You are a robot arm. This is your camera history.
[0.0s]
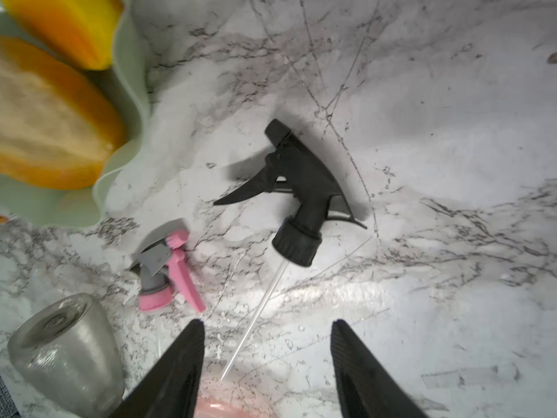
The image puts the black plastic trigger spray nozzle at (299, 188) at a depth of 6.1 in.
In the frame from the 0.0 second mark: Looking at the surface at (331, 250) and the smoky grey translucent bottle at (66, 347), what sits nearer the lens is the surface at (331, 250).
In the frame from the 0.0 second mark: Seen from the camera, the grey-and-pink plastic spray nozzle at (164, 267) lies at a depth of 8.6 in.
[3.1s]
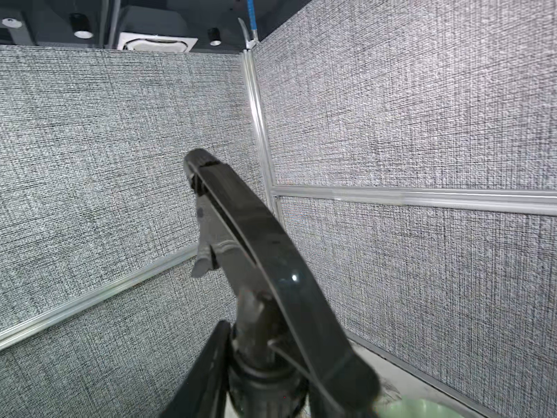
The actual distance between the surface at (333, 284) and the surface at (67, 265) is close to 30.3 in.
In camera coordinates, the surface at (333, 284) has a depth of 32.7 in.
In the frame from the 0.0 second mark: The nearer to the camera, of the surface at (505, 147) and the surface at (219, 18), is the surface at (505, 147).
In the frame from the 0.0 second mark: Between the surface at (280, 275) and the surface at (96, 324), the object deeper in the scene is the surface at (96, 324).
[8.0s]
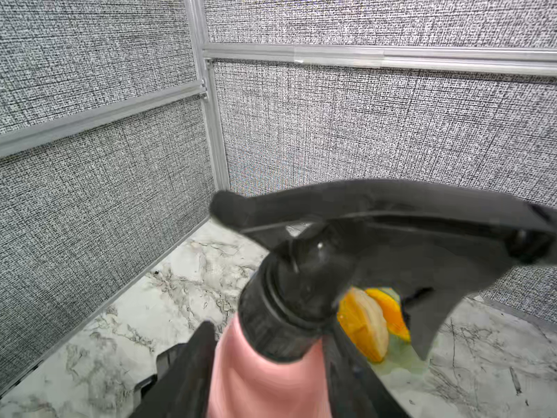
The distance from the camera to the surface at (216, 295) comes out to 23.5 in.
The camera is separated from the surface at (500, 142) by 17.2 in.
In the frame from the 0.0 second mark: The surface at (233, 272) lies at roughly 8.3 in from the camera.
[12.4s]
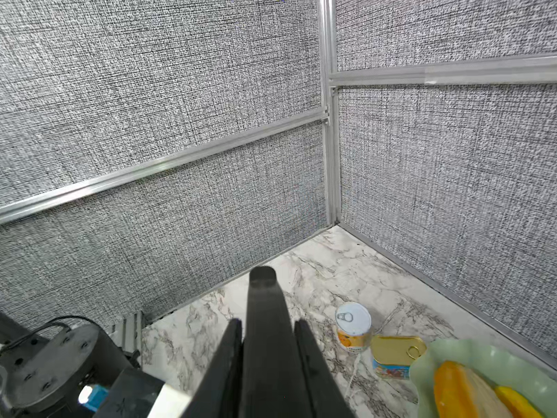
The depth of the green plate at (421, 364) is 16.8 in.
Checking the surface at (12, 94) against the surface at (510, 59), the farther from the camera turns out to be the surface at (12, 94).
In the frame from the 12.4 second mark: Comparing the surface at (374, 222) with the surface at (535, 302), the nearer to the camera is the surface at (535, 302).
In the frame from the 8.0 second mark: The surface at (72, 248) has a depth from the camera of 20.6 in.
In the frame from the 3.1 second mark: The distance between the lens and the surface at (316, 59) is 24.9 in.
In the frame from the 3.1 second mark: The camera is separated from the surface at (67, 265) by 21.8 in.
